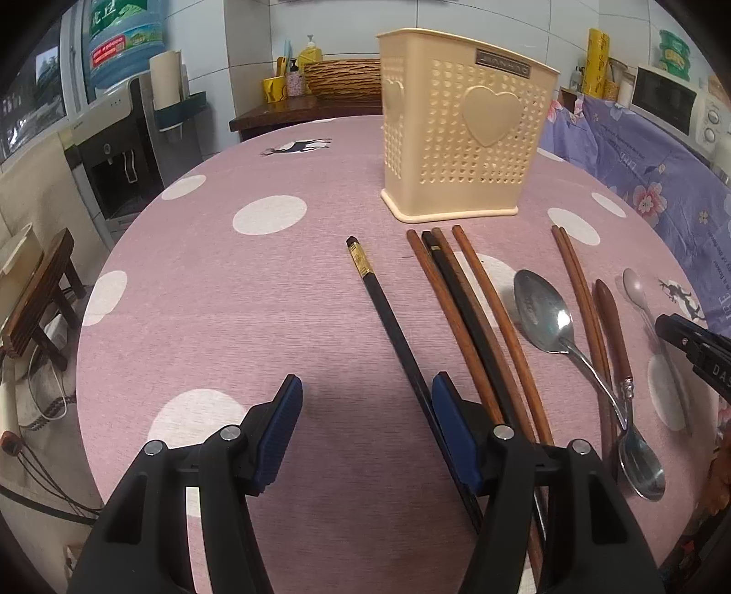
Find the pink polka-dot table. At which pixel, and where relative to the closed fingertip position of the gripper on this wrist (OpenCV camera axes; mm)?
(256,292), offset (-71, -44, 41)

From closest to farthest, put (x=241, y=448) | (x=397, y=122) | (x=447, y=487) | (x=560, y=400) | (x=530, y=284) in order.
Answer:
(x=241, y=448) → (x=447, y=487) → (x=560, y=400) → (x=530, y=284) → (x=397, y=122)

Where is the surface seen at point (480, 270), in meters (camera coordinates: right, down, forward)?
(0.077, -0.024, 0.178)

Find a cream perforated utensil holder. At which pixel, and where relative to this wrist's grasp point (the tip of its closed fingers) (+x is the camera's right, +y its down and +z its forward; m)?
(462,133), offset (0.070, -0.160, 0.036)

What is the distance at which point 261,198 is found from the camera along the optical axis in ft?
0.838

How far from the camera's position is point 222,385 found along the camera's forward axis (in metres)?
0.129

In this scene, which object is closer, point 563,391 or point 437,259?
point 563,391

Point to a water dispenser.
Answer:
(118,136)

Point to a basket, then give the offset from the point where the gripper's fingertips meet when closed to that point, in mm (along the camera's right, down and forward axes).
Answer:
(342, 82), offset (-67, -658, 465)

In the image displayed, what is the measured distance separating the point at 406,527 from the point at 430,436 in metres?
0.044

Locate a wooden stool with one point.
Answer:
(41, 296)

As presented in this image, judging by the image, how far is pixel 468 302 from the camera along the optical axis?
160 mm

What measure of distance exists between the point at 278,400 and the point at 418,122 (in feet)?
0.594

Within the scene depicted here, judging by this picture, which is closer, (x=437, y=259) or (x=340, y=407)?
(x=340, y=407)

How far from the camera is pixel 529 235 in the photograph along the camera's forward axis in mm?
218

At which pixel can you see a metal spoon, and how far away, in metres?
[543,311], 0.137 metres

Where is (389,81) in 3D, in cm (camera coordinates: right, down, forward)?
(1.7, -16.3, 15.5)

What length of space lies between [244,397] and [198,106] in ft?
2.775

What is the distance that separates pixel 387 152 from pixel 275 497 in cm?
25.1

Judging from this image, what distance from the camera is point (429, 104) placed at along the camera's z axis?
145 mm

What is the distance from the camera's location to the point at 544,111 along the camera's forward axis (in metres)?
0.153

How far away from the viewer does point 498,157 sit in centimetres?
18.8

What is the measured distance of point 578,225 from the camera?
240 millimetres
